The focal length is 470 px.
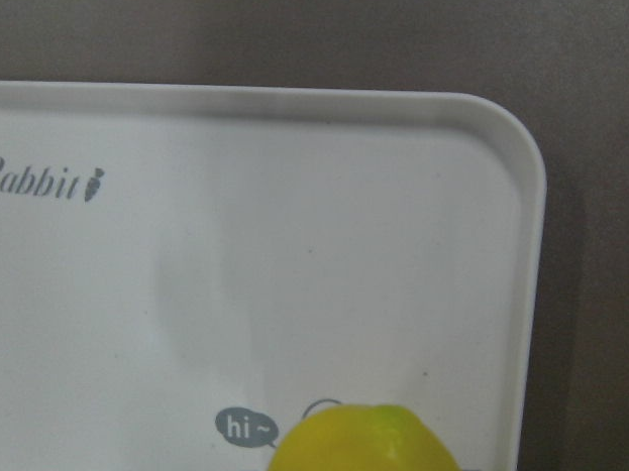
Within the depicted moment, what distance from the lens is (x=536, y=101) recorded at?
175mm

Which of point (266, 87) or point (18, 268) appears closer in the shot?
point (266, 87)

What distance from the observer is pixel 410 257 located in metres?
0.183

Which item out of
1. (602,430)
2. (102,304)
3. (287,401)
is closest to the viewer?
(602,430)

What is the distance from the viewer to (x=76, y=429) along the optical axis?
0.721 ft

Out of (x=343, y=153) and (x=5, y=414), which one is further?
(x=5, y=414)

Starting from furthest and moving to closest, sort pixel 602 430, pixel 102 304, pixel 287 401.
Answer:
pixel 102 304
pixel 287 401
pixel 602 430

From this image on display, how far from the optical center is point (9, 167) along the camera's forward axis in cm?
23.8

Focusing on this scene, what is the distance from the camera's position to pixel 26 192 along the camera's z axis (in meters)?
0.234

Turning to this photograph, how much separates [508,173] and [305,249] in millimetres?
84

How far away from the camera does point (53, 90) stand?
22.4cm

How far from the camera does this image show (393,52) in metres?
0.190

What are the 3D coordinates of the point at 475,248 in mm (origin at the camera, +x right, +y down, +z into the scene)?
(61, 5, 177)

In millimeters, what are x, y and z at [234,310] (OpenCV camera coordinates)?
(-34, 32, 202)

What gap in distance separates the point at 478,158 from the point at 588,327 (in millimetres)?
73

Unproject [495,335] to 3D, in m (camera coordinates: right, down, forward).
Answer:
(0.067, 0.037, 0.173)

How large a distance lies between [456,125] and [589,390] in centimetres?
10.8

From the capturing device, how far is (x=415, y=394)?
18.0cm

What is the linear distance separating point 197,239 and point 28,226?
0.093 metres

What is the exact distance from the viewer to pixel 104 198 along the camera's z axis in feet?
0.728

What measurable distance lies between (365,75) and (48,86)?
0.151 metres

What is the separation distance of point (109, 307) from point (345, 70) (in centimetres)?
15.1
